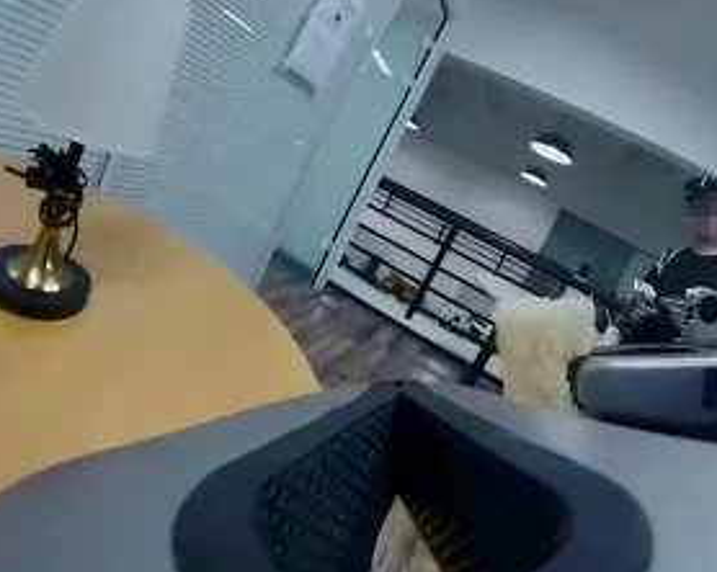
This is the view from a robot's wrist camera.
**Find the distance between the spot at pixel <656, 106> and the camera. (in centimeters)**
200.7 cm

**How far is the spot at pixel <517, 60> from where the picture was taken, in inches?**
89.1 in

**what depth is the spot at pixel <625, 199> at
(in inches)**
137.6 in

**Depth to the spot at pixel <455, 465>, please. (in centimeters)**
9.4 cm

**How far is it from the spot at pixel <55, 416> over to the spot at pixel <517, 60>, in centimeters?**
292.0 cm

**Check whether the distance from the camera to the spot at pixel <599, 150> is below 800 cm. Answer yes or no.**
yes

